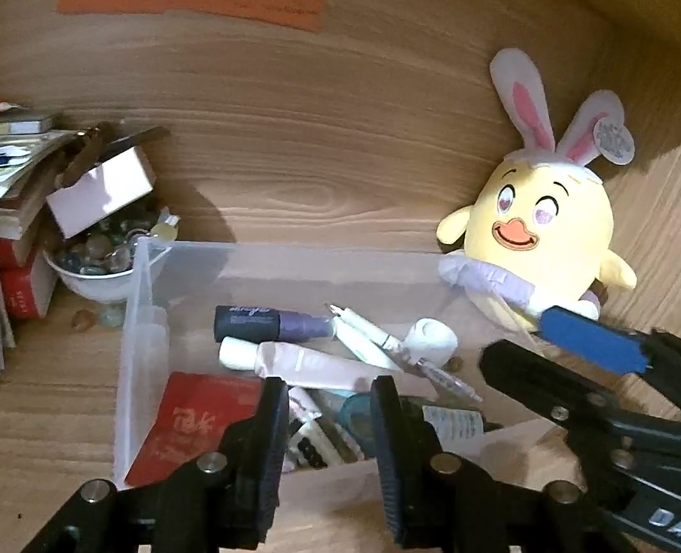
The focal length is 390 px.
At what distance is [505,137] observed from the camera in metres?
0.385

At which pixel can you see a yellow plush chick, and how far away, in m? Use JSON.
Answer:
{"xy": [544, 242], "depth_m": 0.310}

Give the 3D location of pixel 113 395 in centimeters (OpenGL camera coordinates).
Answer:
(-14.7, -7.6, -21.5)

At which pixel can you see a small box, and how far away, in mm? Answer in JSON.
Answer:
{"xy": [104, 191], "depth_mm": 221}

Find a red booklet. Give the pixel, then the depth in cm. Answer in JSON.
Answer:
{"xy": [199, 420], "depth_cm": 17.1}

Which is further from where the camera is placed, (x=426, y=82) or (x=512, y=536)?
(x=426, y=82)

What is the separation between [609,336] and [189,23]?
33.1 centimetres

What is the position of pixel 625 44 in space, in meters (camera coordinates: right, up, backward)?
(0.324, 0.266, -0.297)

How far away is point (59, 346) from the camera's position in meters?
0.226

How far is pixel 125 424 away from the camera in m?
0.131

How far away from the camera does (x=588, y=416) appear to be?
0.099 meters

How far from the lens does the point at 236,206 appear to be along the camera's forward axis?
1.132ft

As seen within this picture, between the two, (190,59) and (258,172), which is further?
(258,172)

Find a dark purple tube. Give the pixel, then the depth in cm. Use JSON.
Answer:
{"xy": [270, 323], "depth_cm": 26.8}

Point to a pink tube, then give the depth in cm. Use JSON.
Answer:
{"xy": [308, 366], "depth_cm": 25.2}

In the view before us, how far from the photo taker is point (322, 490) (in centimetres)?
16.3

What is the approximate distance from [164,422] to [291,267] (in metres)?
0.140

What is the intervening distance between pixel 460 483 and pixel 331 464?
0.144 meters

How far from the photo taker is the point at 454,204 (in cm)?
42.7

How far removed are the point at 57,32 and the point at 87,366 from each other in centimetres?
25.2

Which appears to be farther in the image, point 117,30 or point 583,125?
point 583,125

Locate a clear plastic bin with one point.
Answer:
(142, 325)

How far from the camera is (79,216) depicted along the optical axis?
0.219 meters
